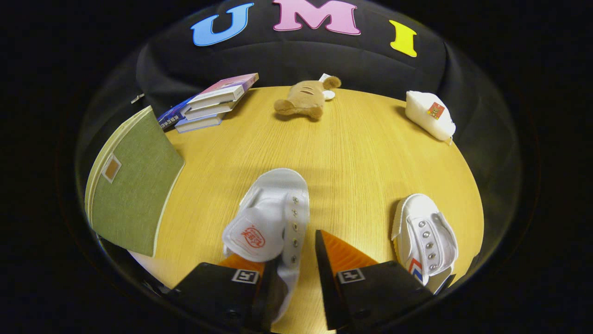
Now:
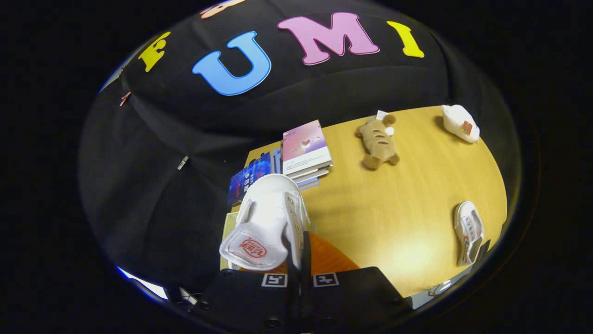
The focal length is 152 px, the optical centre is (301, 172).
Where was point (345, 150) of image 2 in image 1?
[268, 103]
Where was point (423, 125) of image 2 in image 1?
[379, 108]
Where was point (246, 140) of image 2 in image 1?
[193, 89]
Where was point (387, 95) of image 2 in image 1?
[349, 73]
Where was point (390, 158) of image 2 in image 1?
[309, 109]
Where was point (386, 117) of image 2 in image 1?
[328, 79]
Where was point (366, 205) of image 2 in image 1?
[248, 152]
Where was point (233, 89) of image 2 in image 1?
[205, 41]
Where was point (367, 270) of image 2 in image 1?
on the gripper
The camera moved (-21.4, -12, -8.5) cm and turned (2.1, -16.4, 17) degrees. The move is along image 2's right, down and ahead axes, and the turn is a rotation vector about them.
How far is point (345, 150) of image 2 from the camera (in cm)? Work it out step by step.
Match in image 1: (268, 103)
Lens distortion: too large to triangulate
Estimated depth ~ 54.9 cm
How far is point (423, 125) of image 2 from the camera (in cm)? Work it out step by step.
Match in image 1: (379, 108)
Lens distortion: too large to triangulate
Estimated depth ~ 44.1 cm
